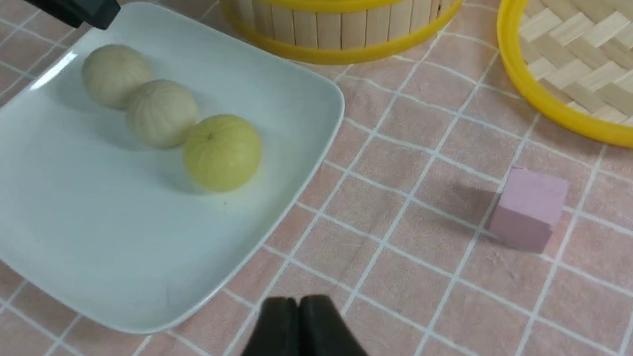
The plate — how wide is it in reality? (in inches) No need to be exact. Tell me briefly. About 10 inches.
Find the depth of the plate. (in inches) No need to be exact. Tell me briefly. The plate sits about 17 inches away.
